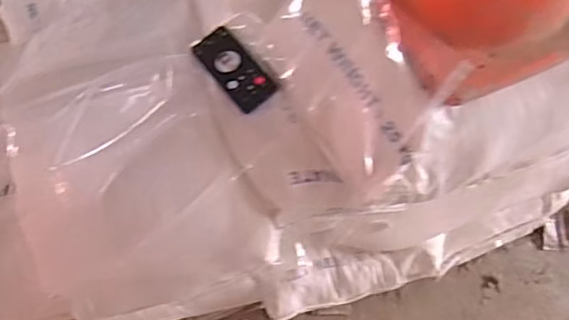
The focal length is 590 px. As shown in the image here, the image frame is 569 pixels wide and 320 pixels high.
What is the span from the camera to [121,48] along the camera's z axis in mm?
1007

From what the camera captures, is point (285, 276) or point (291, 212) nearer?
point (291, 212)

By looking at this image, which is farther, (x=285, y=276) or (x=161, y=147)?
(x=285, y=276)

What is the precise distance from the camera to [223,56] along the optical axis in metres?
0.97

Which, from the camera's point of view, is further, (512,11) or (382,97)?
(382,97)

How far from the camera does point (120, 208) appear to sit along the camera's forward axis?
900mm

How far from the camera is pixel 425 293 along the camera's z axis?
136.6 centimetres

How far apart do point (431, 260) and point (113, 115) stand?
0.67m

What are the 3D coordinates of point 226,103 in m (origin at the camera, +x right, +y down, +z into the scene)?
(-0.096, -0.089, 0.946)

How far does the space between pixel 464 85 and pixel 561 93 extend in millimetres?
186

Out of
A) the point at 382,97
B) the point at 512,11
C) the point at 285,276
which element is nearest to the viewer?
the point at 512,11

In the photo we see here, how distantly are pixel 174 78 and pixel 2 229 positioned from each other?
725 mm

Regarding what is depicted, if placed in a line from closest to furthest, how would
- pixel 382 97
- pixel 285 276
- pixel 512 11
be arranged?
pixel 512 11
pixel 382 97
pixel 285 276

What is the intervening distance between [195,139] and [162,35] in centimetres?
21.6

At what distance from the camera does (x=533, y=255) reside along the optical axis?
1.41 meters

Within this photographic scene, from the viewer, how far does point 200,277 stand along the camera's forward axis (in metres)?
0.91

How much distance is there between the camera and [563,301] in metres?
1.39

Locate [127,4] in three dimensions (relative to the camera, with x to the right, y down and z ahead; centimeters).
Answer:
(-28.1, -27.7, 104.2)

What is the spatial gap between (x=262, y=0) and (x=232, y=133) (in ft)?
0.72

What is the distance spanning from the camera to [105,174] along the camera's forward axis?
2.944 feet

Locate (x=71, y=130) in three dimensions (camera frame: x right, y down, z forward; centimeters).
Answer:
(-33.1, -4.5, 89.1)

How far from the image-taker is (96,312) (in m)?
0.91

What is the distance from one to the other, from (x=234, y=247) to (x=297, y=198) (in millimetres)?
123
